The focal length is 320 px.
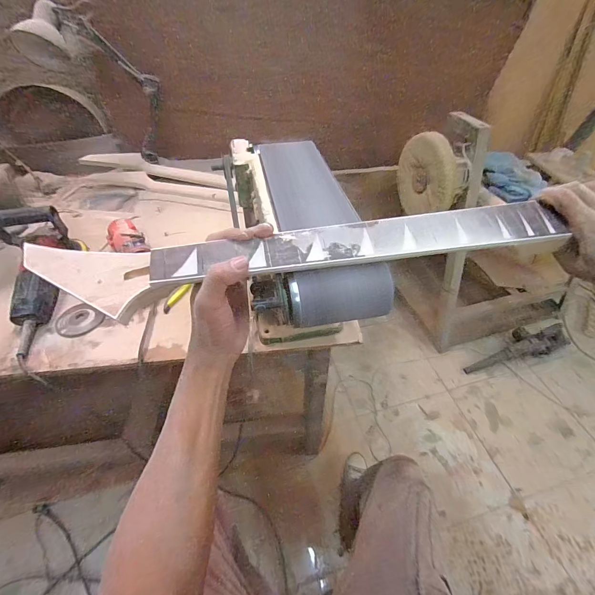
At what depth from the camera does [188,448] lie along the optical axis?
0.307m

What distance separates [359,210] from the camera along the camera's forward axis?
1434mm

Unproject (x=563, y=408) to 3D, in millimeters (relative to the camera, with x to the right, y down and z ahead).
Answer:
(1008, 420, 1215)

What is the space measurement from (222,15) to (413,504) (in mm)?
1314

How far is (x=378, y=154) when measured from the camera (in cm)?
129.5

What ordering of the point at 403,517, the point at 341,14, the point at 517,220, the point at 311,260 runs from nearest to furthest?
the point at 311,260, the point at 517,220, the point at 403,517, the point at 341,14

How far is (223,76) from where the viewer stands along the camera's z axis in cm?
103.0

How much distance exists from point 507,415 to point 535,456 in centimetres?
14.9

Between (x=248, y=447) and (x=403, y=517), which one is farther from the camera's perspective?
(x=248, y=447)

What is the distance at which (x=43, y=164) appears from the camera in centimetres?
100.2

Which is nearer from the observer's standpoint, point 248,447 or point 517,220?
point 517,220

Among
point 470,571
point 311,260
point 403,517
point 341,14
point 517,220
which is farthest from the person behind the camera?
point 341,14

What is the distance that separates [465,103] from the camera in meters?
1.124

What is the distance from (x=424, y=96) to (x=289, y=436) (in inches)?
51.12

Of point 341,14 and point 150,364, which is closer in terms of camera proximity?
point 150,364

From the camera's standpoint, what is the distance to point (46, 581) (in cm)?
90.3

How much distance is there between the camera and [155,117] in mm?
1001

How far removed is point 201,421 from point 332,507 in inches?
36.17

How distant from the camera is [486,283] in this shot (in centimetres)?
150.3

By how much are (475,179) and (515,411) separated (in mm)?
865

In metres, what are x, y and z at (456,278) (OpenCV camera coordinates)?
(0.612, -0.075, 1.237)

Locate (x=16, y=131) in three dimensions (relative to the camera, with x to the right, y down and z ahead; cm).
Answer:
(-84.5, -50.0, 96.4)

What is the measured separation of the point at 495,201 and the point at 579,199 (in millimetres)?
841
